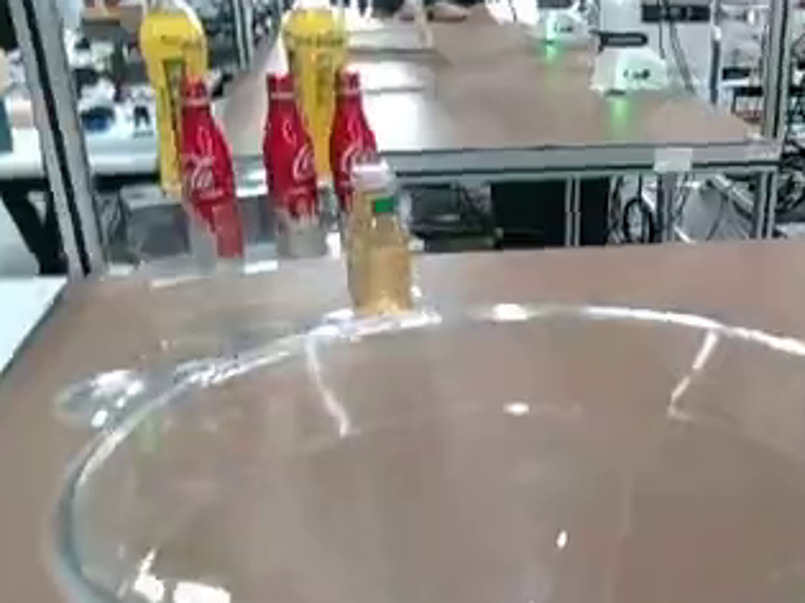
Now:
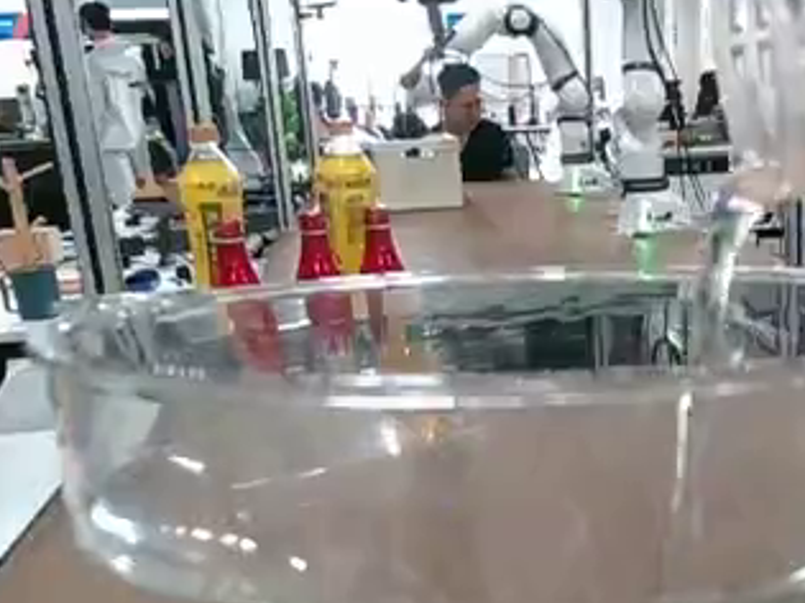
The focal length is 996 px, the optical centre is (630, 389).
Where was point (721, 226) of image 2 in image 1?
moved
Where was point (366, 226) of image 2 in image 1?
[337, 90]
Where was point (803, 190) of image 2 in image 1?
moved
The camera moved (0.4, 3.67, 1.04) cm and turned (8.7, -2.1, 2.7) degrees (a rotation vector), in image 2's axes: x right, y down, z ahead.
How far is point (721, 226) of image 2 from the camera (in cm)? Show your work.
Same point in image 1: it moved, so can't triangulate
Depth: about 20.7 cm
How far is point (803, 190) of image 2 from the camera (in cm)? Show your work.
Same point in image 1: it moved, so can't triangulate
Depth: about 19.5 cm
